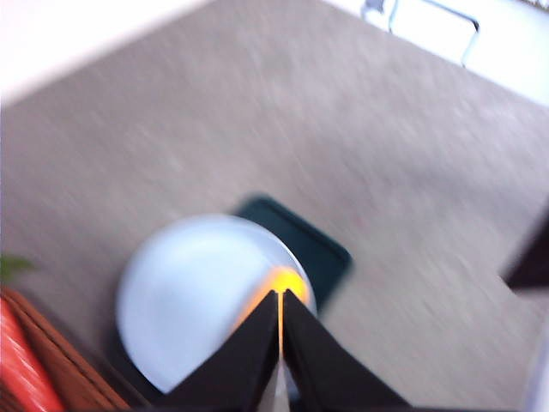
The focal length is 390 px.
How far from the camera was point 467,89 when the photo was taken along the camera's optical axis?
0.773 metres

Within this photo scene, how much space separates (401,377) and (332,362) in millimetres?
396

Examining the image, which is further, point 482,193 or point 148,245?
point 482,193

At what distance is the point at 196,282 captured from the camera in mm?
466

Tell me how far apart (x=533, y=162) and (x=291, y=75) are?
0.451 metres

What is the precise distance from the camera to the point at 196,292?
0.459m

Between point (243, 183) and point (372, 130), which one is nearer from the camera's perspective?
point (243, 183)

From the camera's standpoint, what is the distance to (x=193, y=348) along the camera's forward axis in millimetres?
419

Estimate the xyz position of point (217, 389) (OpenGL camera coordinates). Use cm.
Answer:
(-1.2, -3.3, -7.2)

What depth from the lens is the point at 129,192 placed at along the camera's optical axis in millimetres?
544

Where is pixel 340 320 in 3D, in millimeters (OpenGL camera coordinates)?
(70, -134, -457)

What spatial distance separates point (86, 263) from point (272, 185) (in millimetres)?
264

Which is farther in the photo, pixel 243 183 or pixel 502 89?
pixel 502 89

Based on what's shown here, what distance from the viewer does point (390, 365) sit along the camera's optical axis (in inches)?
16.98

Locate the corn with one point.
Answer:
(285, 280)

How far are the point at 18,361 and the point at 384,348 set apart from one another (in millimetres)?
362

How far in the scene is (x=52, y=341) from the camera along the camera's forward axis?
358 mm

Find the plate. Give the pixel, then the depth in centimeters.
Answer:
(190, 293), 45.7 centimeters

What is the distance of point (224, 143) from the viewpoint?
619 mm
